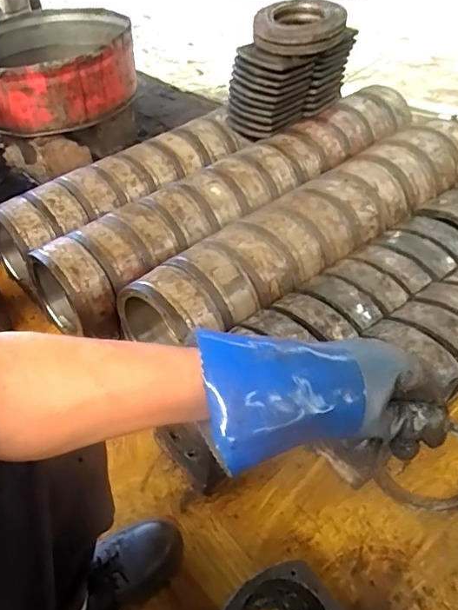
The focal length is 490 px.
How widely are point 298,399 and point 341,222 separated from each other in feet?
2.540

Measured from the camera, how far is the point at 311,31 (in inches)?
46.69

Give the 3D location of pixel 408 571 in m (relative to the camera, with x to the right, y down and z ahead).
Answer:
(0.267, 0.413, 0.777)

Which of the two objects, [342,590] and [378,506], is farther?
[378,506]

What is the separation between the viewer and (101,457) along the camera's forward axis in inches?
16.24

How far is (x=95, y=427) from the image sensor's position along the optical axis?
1.129 ft

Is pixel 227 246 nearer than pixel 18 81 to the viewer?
Yes

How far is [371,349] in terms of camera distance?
40.0 centimetres

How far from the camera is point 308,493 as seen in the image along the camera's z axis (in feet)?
2.857

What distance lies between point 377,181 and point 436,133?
26.0 centimetres

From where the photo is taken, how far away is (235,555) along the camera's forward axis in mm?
781

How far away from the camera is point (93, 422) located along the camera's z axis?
1.117 feet

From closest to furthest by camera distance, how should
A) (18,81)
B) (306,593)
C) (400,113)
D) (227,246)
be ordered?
(306,593) < (227,246) < (18,81) < (400,113)

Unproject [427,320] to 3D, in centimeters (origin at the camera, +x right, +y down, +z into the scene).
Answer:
(33.3, 3.3, 93.7)

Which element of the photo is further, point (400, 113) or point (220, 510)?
point (400, 113)

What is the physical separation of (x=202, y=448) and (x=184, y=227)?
489mm

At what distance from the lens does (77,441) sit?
13.61 inches

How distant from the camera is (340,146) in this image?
132.6cm

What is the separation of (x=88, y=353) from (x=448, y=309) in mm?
776

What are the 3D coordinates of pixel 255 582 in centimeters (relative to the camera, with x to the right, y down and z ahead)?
(3.3, 39.0, 66.7)

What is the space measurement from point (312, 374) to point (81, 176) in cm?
94.4

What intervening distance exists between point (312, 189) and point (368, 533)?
2.327 ft

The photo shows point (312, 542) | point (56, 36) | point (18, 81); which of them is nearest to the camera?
point (312, 542)
